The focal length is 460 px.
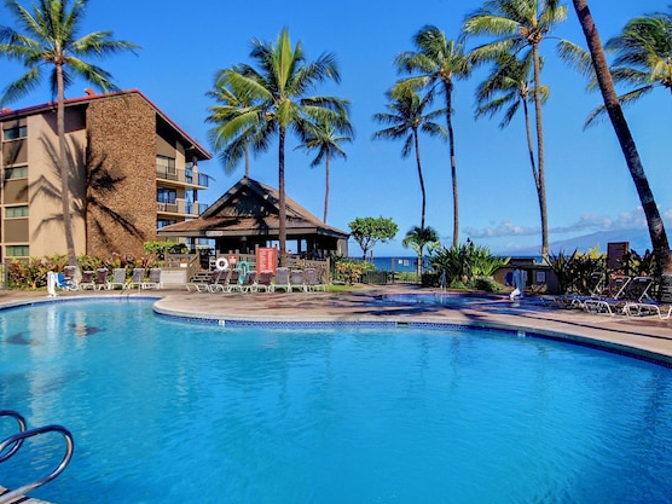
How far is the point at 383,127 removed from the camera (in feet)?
109

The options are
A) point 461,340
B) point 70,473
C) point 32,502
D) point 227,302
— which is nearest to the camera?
point 32,502

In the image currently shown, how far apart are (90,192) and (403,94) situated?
780 inches

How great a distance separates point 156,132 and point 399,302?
22496 mm

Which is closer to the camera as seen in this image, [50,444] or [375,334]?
[50,444]

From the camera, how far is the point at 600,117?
2600 cm

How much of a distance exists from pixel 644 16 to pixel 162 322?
2509 centimetres

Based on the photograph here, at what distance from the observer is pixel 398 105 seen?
32445mm

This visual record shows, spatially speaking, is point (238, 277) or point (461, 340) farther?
point (238, 277)

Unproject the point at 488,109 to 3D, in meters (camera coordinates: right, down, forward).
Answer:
(9.33, -8.71, 28.11)

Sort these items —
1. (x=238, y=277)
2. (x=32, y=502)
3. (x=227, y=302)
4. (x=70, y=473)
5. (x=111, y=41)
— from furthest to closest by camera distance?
(x=111, y=41) > (x=238, y=277) > (x=227, y=302) > (x=70, y=473) > (x=32, y=502)

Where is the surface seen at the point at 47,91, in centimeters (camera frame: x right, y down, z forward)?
(-1520, -847, 2362)

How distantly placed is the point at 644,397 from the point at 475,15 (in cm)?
2025

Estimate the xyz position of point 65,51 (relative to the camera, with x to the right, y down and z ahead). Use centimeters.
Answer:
(-1340, -994, 2224)

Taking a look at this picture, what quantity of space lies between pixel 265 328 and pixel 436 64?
2093cm

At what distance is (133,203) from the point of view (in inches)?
1078

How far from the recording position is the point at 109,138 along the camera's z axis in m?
27.2

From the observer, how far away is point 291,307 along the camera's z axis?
1334 cm

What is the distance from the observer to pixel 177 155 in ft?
105

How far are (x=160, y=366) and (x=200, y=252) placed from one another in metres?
19.7

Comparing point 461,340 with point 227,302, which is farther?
point 227,302

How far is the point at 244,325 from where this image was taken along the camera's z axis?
1133 cm

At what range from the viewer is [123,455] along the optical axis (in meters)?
4.66
